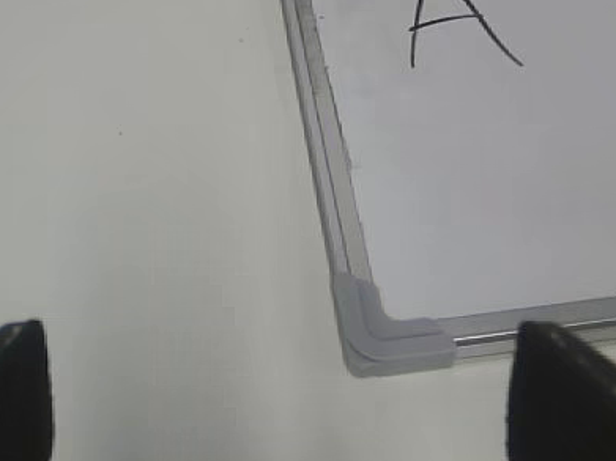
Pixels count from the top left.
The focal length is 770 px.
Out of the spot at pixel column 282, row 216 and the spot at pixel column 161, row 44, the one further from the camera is the spot at pixel column 161, row 44.
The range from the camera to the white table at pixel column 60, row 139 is 44.2 cm.
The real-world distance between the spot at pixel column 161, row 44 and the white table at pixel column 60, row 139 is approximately 9.3 cm.
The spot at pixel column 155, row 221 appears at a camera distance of 40.6 cm.
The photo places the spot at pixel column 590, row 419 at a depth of 10.0 cm.
